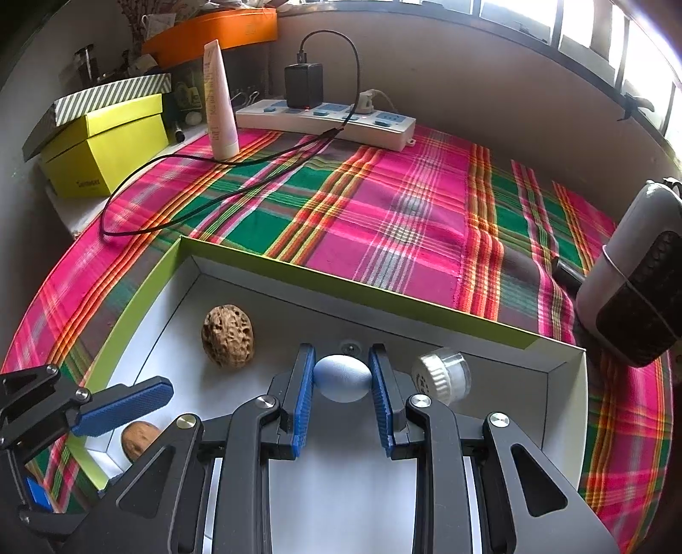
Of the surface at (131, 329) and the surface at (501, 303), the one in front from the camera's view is the surface at (131, 329).
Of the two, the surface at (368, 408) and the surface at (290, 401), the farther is the surface at (368, 408).
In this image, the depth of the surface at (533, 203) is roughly 23 centimetres.
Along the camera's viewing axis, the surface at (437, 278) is 16 centimetres out.
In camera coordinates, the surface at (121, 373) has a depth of 10 centimetres.
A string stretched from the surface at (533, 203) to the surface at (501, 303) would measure 18 centimetres.
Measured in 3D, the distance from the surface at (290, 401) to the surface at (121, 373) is 11 centimetres.
